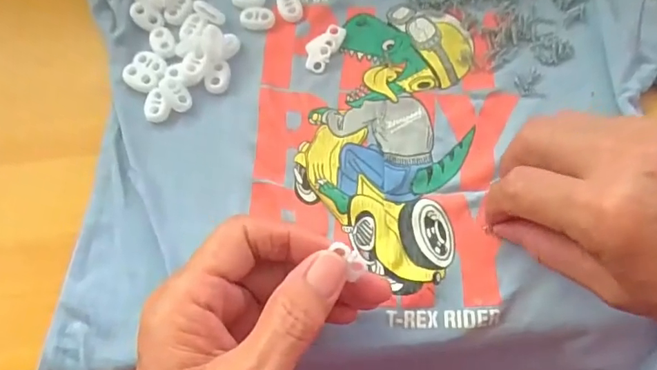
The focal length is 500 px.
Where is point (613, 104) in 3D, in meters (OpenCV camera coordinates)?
(0.166, -0.047, 0.290)

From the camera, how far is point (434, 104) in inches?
11.71

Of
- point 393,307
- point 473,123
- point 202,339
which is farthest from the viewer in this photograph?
point 473,123

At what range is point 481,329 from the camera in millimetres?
249

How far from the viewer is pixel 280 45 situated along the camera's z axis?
31.6cm

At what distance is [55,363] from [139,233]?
0.243ft

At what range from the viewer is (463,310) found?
0.824 ft

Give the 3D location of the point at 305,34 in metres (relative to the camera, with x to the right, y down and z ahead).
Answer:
(-0.015, -0.097, 0.319)

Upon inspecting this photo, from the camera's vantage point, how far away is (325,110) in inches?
11.79

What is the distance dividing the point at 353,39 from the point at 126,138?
15.2 centimetres

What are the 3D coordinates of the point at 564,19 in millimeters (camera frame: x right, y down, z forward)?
(152, -106, 320)

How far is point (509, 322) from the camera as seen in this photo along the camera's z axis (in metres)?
0.249

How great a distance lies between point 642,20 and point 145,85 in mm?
313

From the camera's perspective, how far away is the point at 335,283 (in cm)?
20.0

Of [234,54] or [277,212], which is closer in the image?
[277,212]

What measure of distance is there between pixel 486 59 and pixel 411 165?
0.287ft

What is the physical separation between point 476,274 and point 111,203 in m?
0.202

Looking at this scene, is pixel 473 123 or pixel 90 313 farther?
pixel 473 123

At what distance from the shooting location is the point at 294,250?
0.679ft

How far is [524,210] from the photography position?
0.722ft

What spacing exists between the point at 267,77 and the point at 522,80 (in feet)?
0.512

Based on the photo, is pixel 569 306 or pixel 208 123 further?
pixel 208 123

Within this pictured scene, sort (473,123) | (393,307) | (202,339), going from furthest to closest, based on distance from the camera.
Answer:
(473,123), (393,307), (202,339)
